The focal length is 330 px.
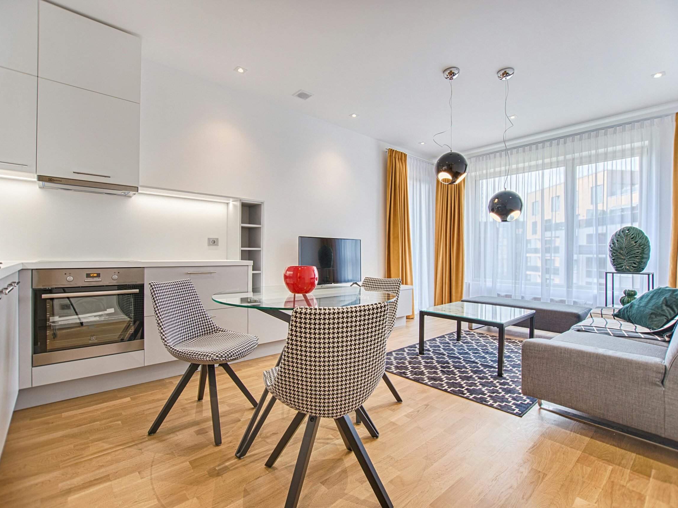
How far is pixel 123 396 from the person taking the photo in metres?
2.49

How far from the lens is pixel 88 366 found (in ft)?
8.05

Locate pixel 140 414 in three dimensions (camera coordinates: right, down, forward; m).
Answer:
(-1.29, 1.05, 2.19)

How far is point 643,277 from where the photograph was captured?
12.9ft

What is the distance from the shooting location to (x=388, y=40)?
268 centimetres

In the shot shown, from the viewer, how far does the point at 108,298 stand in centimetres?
255

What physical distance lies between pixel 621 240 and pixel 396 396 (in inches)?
128

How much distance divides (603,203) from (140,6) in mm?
5333

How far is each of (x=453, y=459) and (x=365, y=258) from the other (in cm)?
346

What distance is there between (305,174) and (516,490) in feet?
11.9

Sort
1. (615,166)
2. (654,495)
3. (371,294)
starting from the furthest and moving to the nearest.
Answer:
(615,166) → (371,294) → (654,495)

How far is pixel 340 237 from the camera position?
462cm

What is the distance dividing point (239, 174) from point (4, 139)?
1.79 metres

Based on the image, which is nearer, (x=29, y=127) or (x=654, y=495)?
(x=654, y=495)

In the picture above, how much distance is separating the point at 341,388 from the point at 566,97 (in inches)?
163

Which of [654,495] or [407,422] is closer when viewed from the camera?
[654,495]

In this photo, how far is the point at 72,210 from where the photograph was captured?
2836mm

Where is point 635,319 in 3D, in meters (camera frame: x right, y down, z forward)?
(2.54, 0.56, 2.78)

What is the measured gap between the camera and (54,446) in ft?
6.01

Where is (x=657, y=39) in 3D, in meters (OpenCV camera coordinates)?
(2.57, -1.73, 2.61)

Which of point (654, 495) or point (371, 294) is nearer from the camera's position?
point (654, 495)

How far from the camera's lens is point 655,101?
3712 mm

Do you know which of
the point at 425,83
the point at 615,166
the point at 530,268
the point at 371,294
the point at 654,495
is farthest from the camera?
the point at 530,268
